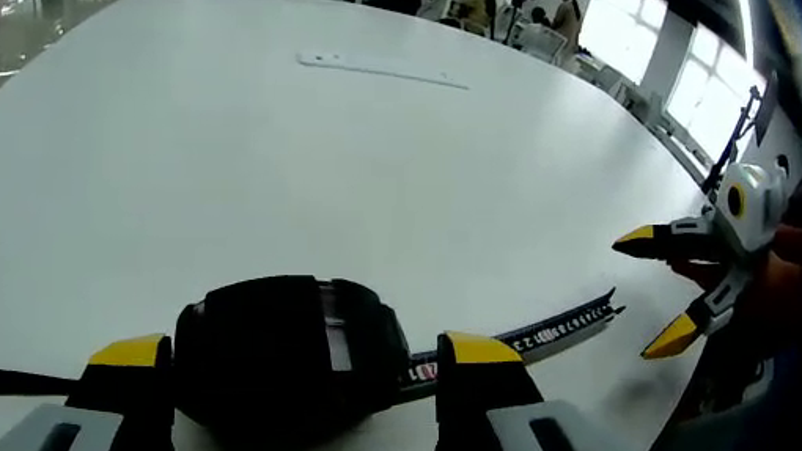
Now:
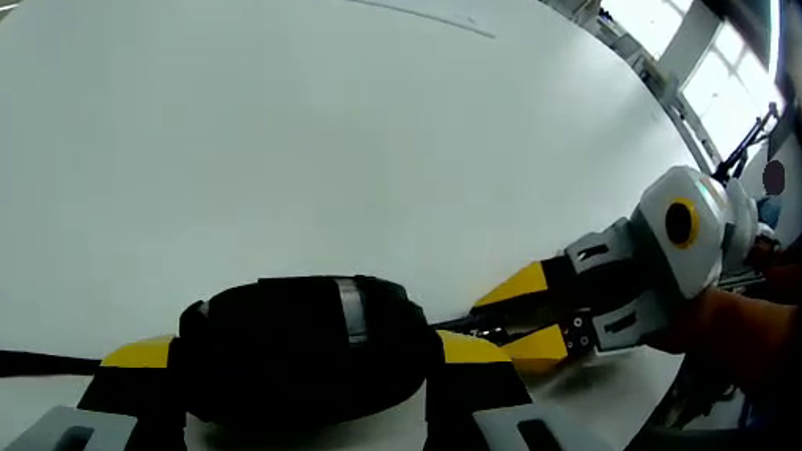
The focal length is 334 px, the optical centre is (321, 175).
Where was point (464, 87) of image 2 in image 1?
[445, 138]
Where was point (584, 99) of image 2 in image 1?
[567, 135]
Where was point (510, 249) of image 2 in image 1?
[502, 282]
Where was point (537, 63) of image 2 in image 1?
[517, 108]
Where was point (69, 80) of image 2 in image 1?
[70, 142]
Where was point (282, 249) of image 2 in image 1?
hidden
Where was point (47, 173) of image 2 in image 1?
[49, 224]
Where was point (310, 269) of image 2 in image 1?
hidden
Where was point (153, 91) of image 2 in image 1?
[149, 155]
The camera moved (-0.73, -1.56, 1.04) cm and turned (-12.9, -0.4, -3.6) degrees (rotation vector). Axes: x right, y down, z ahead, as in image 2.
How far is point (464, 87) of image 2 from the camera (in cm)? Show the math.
Same point in image 1: (445, 138)
Lens distortion: too large to triangulate
Estimated depth ≈ 32.6 cm
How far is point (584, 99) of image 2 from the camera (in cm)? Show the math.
Same point in image 1: (567, 135)
Lens distortion: too large to triangulate
Estimated depth ≈ 44.6 cm
